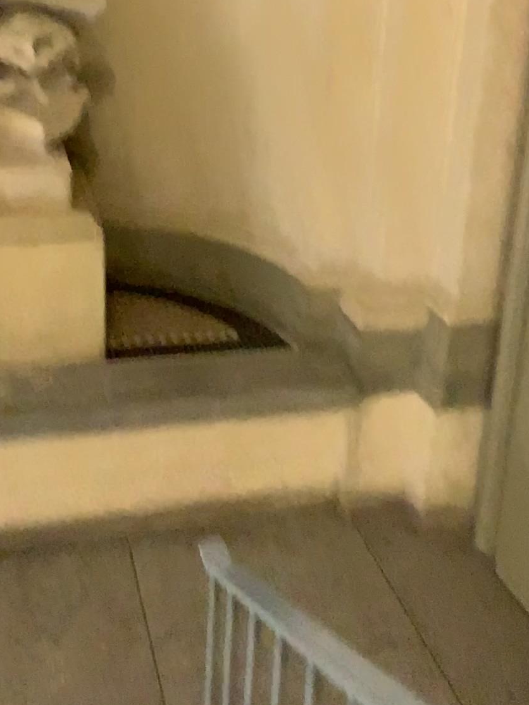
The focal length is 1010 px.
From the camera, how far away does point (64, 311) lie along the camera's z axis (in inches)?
128

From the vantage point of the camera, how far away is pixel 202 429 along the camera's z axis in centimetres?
325

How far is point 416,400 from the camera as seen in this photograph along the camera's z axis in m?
3.39

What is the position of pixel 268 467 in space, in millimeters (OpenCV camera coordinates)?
(16, 380, 3414)

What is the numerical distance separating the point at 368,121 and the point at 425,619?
1529mm

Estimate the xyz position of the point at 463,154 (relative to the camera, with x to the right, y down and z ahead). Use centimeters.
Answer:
(61, -61, 304)

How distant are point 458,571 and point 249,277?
1272 mm

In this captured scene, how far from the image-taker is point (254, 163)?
3.63m

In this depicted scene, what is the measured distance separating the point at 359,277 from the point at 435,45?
815 mm

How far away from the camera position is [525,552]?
9.94ft

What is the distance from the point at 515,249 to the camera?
2.90m

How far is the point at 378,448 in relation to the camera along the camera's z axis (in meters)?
3.46

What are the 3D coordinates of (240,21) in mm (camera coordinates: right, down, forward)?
(-87, -1166, 3494)

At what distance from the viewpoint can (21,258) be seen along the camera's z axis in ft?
10.2

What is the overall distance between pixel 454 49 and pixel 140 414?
1459 mm

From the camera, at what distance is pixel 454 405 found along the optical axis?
10.9 feet
